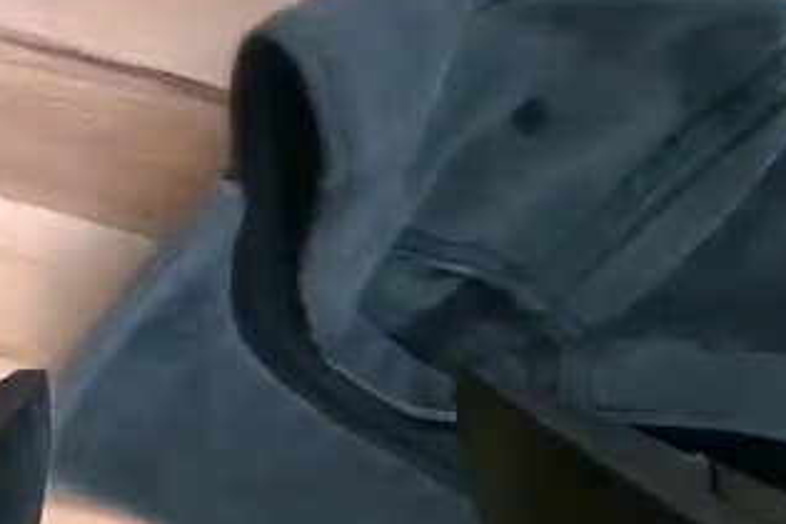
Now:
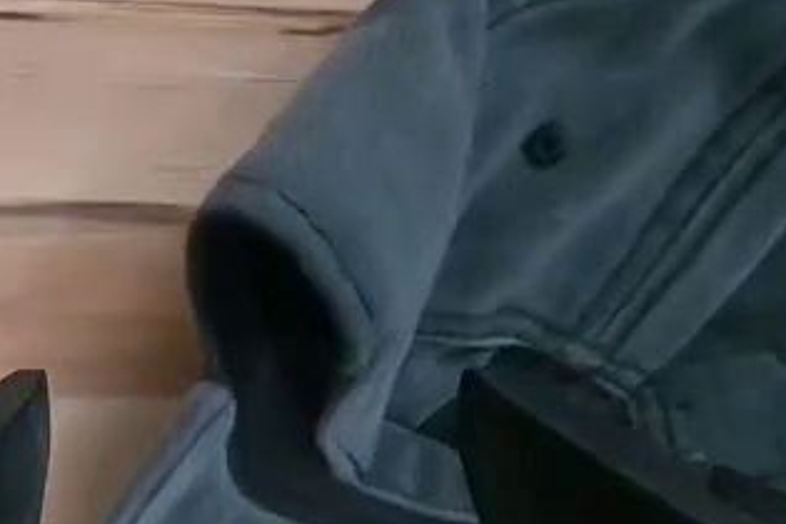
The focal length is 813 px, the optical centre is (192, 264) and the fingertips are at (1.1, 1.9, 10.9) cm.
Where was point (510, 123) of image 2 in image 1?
[502, 89]
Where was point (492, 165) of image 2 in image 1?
[484, 122]
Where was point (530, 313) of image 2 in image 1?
[497, 253]
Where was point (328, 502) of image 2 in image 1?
[299, 364]
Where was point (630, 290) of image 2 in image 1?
[583, 252]
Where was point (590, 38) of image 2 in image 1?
[578, 31]
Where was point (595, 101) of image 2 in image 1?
[576, 85]
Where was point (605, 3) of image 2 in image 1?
[593, 3]
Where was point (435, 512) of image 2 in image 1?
[387, 399]
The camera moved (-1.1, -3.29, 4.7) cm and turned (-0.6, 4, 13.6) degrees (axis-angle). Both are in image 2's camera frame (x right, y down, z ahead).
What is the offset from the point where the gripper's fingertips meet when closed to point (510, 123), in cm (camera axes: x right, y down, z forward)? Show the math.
Same point in image 1: (502, 89)
Lens distortion: small
With the camera's turn undone = (502, 89) rotated by (0.6, -4, -13.6) degrees = (390, 24)
Disparity in x = 390 - 510 = -120 px
Pixels from centre = 390 - 192 = 198 px
Depth = (focal length * move right - pixels from centre * move ahead) / disparity = (813 * (-1.1) - 198 * 4.7) / (-120) = (-894.3 - 930.6) / (-120) = -1824.9 / (-120) = 15.2 cm
Right of the camera = (x - centre x) * depth / focal length = (510 - 192) * 15.2 / 813 = 5.9 cm
Down from the camera = (y - centre y) * depth / focal length = (123 - 264) * 15.2 / 813 = -2.6 cm
From the fingertips = (right, down, depth) - fingertips = (5.9, -2.6, 15.2) - (1.1, 1.9, 10.9) = (4.8, -4.5, 4.3) cm
Between the fingers? no
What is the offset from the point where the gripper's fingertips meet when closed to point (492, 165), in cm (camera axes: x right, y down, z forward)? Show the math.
Same point in image 1: (484, 122)
Lens distortion: small
With the camera's turn undone = (484, 122) rotated by (0.6, -4, -13.6) degrees = (381, 59)
Disparity in x = 381 - 492 = -111 px
Pixels from centre = 381 - 192 = 189 px
Depth = (focal length * move right - pixels from centre * move ahead) / disparity = (813 * (-1.1) - 189 * 4.7) / (-111) = (-894.3 - 888.3) / (-111) = -1782.6 / (-111) = 16.1 cm
Right of the camera = (x - centre x) * depth / focal length = (492 - 192) * 16.1 / 813 = 5.9 cm
Down from the camera = (y - centre y) * depth / focal length = (165 - 264) * 16.1 / 813 = -2.0 cm
From the fingertips = (right, down, depth) - fingertips = (5.9, -2.0, 16.1) - (1.1, 1.9, 10.9) = (4.8, -3.9, 5.2) cm
Between the fingers? no
